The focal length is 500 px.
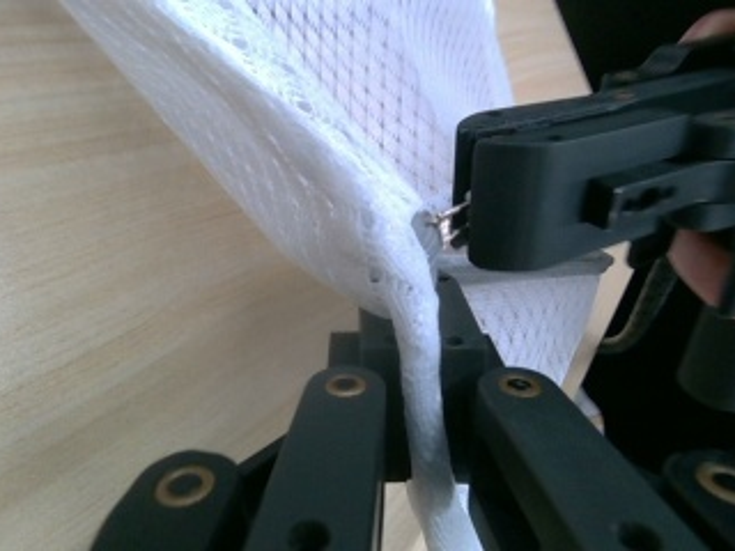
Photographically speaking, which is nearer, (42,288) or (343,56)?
(42,288)

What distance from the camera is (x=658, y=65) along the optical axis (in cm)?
12.5

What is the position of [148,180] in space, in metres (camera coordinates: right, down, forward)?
(-0.061, -0.026, 0.136)

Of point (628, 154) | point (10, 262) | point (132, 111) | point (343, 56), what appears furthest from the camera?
point (343, 56)

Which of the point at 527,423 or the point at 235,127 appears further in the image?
the point at 235,127

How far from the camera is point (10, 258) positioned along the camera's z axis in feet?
0.354

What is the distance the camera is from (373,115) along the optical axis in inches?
7.08

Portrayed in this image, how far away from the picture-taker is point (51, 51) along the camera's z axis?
125mm

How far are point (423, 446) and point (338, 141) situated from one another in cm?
5.2

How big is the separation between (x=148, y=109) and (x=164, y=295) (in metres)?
0.054

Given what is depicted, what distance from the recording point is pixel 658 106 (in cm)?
9.9

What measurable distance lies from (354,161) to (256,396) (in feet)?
0.293

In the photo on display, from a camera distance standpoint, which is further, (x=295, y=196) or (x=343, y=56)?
(x=343, y=56)

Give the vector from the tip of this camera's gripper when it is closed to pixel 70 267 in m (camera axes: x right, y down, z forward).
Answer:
(-0.078, -0.010, 0.003)

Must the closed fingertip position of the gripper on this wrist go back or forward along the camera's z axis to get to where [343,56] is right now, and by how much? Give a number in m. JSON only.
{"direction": "forward", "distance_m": 0.062}

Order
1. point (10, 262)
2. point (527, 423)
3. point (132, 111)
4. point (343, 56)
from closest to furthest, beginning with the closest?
point (527, 423), point (10, 262), point (132, 111), point (343, 56)

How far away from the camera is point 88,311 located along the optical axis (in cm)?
11.7

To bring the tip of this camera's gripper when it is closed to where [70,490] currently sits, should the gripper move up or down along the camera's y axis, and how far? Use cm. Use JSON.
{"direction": "down", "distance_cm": 3.9}

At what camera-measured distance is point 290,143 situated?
0.282 ft

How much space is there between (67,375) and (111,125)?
0.067m

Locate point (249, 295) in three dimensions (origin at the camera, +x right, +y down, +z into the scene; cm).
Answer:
(-3.6, 0.6, 15.2)

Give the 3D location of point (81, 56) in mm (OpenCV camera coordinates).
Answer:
(-76, -58, 130)

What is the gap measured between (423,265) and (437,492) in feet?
0.124

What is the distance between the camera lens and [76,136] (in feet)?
0.409

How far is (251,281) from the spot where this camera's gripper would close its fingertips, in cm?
6.0

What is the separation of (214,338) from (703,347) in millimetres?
151

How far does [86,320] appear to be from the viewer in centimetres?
11.7
